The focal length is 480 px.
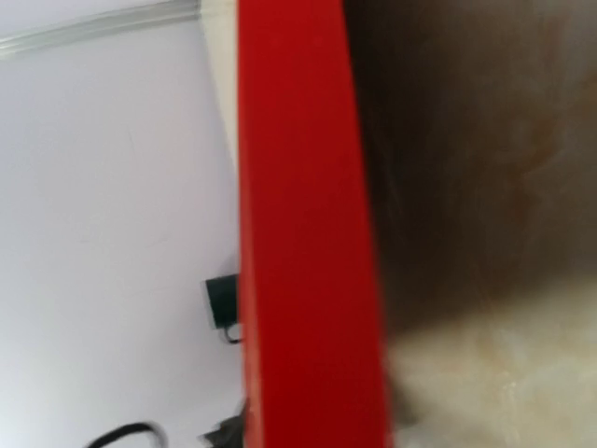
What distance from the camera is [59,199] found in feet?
2.728

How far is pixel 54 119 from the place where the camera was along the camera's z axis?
2.772 ft

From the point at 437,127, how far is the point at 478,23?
0.169ft

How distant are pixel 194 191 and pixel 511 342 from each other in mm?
764

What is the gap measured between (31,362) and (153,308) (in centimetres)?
25.2

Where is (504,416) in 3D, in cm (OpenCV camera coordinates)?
(9.1, 8.3, 18.7)

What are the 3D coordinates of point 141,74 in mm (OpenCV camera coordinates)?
(-299, -294, 886)

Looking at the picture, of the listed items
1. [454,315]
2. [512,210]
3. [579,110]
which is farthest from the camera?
[454,315]

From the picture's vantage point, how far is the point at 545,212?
143 mm

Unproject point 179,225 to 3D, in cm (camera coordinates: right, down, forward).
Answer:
(-21.1, 0.2, 86.8)

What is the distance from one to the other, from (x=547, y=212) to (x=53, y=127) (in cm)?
90.4

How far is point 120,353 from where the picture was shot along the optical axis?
82.2 cm

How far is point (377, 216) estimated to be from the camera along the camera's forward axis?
278 mm

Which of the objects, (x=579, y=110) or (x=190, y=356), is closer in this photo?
(x=579, y=110)

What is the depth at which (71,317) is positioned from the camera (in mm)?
812

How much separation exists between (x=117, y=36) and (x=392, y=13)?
83.6 centimetres

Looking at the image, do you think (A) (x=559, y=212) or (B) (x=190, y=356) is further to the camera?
(B) (x=190, y=356)

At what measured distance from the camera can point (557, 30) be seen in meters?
0.120

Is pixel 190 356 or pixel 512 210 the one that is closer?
pixel 512 210

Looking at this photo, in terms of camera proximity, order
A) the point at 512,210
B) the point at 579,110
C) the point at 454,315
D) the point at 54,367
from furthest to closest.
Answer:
the point at 54,367 → the point at 454,315 → the point at 512,210 → the point at 579,110

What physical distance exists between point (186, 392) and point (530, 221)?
800mm

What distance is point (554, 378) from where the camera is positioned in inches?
5.97

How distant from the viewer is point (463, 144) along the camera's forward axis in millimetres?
180
